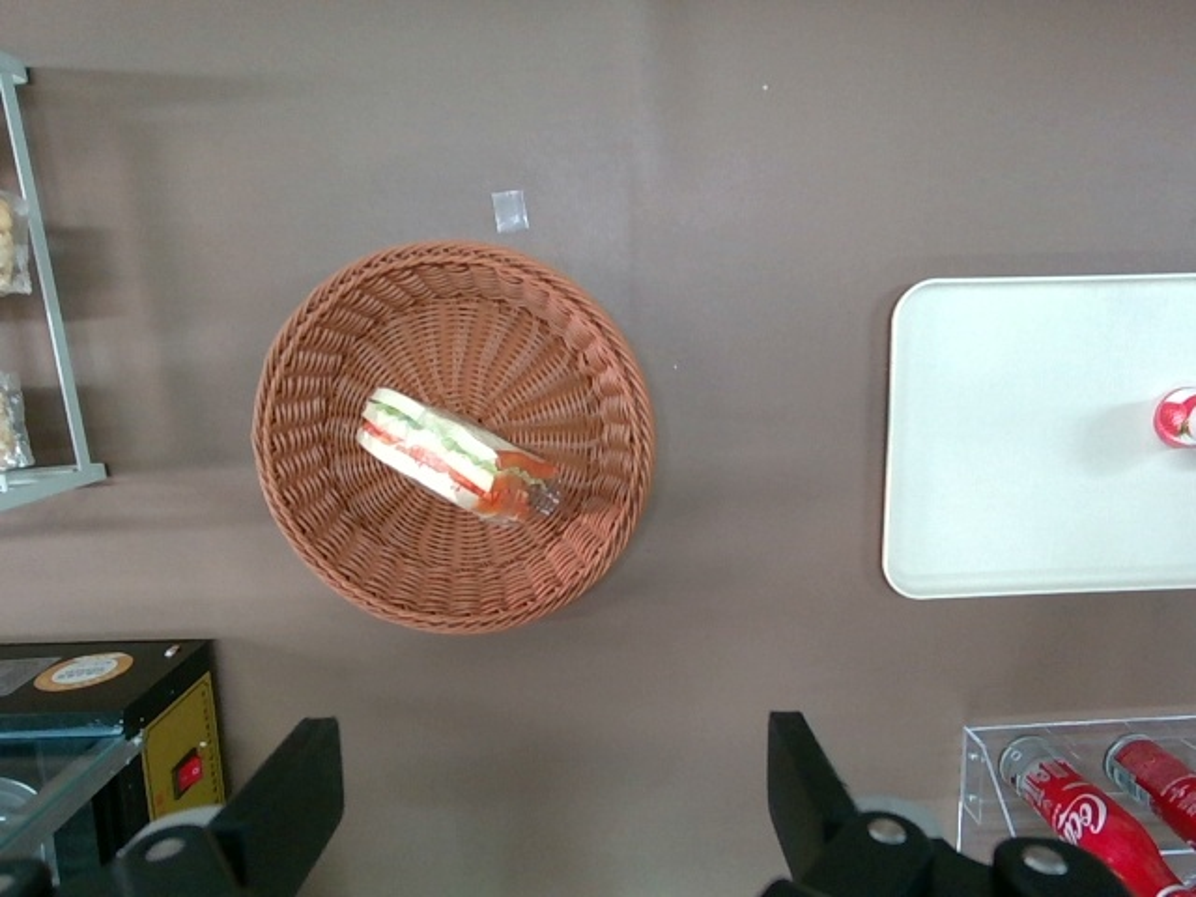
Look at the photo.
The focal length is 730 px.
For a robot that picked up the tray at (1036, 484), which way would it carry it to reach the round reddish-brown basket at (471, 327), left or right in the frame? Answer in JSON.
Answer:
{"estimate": "left"}
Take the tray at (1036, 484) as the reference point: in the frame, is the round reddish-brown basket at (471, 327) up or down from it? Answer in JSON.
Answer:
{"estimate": "up"}
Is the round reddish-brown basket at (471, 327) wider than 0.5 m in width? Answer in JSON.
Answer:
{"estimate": false}
